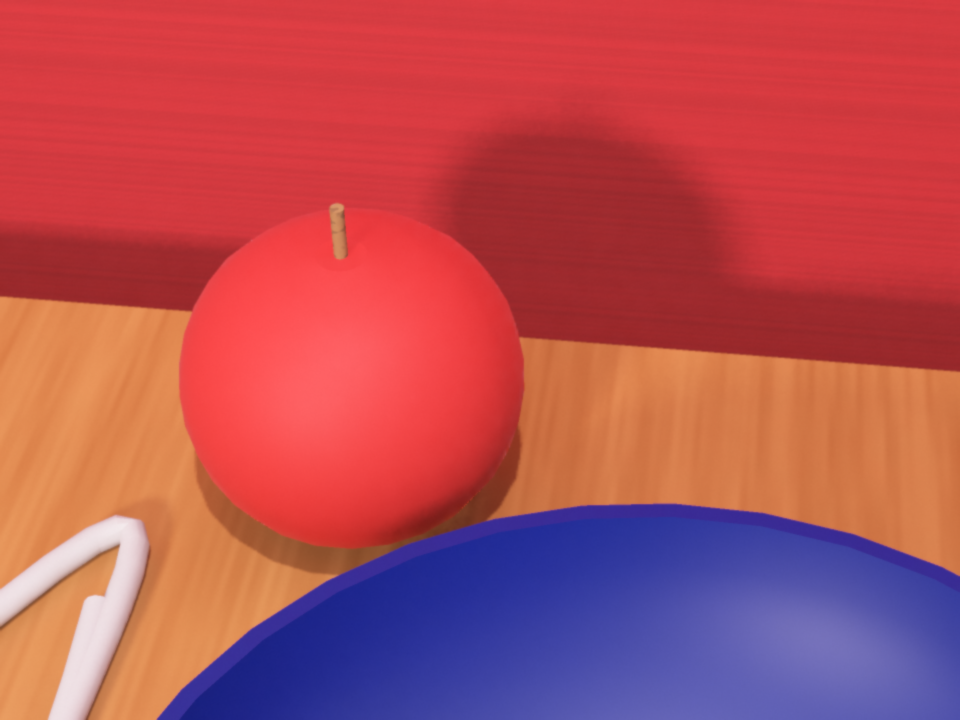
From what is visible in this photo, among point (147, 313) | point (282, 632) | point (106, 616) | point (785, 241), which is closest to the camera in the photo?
point (282, 632)

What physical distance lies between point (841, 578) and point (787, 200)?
0.489 ft

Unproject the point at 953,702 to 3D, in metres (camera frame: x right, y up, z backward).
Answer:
(0.074, -0.053, -0.293)

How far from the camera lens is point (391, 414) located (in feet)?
1.033

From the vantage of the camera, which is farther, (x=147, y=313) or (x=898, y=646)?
(x=147, y=313)

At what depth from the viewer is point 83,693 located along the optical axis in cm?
32.2

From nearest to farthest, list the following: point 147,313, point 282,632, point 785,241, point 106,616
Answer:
point 282,632, point 106,616, point 147,313, point 785,241

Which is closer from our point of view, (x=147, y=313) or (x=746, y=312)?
(x=147, y=313)

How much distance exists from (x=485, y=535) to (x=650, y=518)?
1.06 inches

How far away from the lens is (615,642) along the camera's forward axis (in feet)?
1.009

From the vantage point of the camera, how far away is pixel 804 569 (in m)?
0.301

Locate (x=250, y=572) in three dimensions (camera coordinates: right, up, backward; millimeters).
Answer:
(-42, -39, -348)

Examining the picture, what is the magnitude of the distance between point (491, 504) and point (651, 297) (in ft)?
0.368

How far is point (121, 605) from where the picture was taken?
0.337 meters

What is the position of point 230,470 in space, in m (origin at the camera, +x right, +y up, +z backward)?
(-0.043, -0.019, -0.326)

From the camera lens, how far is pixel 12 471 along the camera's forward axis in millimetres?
369

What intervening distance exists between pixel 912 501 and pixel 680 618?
0.072 m

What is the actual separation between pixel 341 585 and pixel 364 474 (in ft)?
0.094

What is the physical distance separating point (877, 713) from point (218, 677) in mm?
104

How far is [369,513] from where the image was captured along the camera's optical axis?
1.061 ft

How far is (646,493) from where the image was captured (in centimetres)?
36.1

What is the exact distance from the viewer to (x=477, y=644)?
0.305m

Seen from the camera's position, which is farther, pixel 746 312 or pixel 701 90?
pixel 746 312
